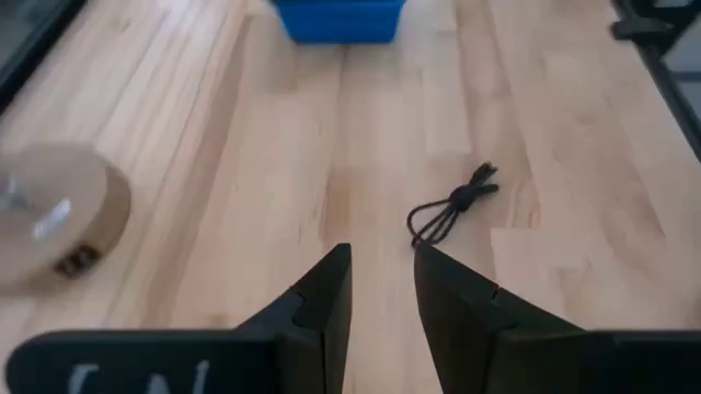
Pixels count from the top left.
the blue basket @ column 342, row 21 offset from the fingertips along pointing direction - 14 inches
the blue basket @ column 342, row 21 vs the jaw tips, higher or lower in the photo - Higher
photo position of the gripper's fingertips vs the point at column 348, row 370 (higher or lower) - Higher
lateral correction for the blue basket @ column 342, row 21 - Left
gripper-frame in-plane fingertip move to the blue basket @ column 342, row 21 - Left 1 inch / up 4 inches
